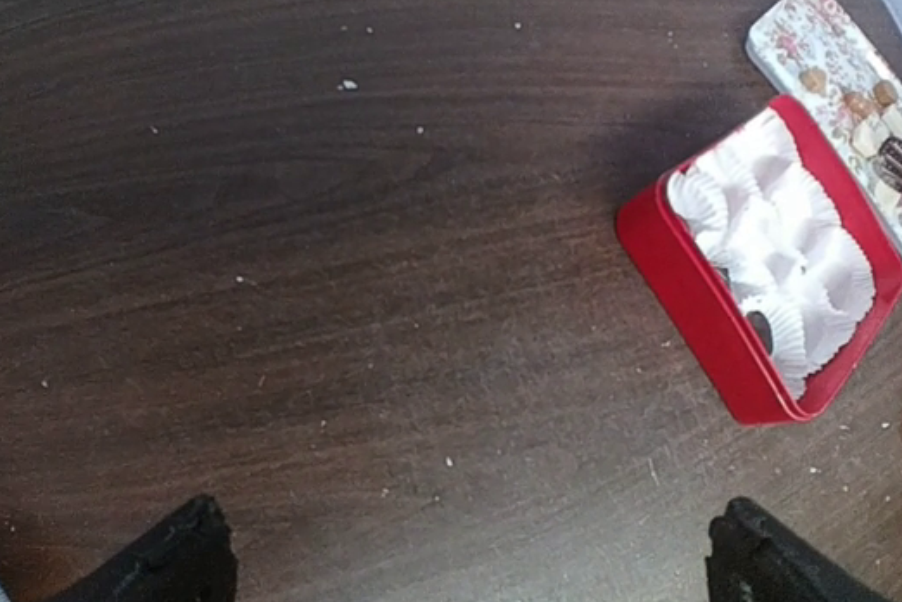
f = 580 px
For alignment with the red box at (693, 307), would you move the gripper left or right?

Right, that's it.

Project the fingertip-to-red box at (693, 307) vector onto the approach axis: how long is it?

Around 23.0 centimetres to go.

